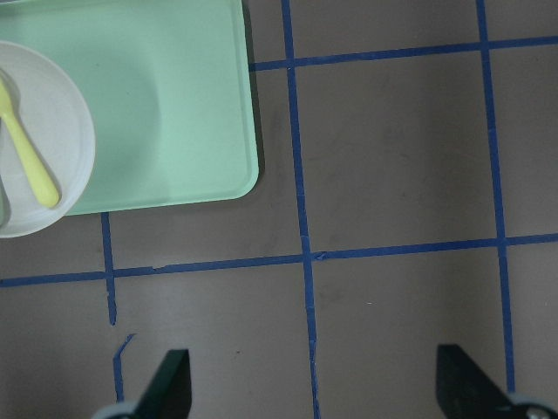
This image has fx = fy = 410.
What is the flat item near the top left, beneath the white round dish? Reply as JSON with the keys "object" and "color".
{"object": "tray", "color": "light green"}
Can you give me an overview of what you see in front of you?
I see a dark grey-brown surface divided by a grid of blue lines. At the upper left there is a light green tray with a white plate overlapping it, and a yellow utensil lies on the plate. Two dark gripper fingers show at the bottom edge, and most of the remaining surface is empty.
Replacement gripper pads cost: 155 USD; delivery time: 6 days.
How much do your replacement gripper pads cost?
155 USD
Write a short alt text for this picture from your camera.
A white plate holding a yellow utensil overlaps a pale green tray on a dark surface marked with blue lines.
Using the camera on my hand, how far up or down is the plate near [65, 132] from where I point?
0.117 m up
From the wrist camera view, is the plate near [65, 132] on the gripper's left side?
yep
